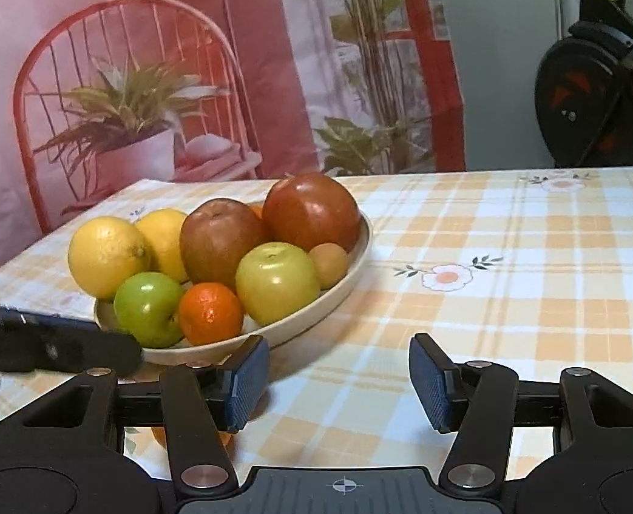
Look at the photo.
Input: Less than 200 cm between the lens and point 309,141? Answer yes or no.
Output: Yes
